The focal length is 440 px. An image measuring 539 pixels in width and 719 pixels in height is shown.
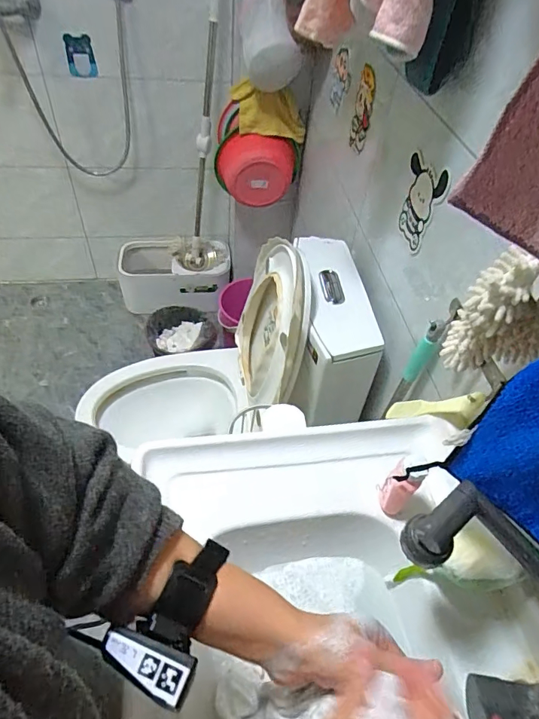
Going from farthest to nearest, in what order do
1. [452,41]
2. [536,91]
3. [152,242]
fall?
[152,242], [452,41], [536,91]

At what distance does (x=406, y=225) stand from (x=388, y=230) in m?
0.13

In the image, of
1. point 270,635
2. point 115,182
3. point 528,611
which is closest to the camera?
point 270,635

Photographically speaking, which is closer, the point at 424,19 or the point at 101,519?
the point at 101,519

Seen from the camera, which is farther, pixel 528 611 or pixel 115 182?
pixel 115 182

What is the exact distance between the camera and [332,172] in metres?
1.25

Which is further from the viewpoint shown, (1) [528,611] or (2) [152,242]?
(2) [152,242]

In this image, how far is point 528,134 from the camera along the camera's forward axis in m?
0.27

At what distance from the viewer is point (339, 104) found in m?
1.08

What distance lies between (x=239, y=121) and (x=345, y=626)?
132.9 centimetres

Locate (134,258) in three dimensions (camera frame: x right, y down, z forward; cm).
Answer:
(-59.5, -44.3, 195.7)

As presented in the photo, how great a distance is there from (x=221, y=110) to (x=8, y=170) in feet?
2.75

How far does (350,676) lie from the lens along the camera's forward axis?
31.5 cm

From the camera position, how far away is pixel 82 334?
6.084 feet

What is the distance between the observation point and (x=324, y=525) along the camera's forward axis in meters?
0.60

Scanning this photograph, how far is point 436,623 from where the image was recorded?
1.695 feet

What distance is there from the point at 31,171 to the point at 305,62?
1.08 meters

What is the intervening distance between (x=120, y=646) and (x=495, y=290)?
1.324 ft

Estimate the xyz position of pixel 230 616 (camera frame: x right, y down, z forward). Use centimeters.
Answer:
(-2.9, 19.1, 33.0)

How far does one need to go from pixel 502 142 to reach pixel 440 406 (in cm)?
44.0

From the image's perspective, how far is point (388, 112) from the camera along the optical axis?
32.14 inches

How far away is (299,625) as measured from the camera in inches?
13.37

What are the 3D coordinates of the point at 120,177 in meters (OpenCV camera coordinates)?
(-0.563, -0.688, 1.682)
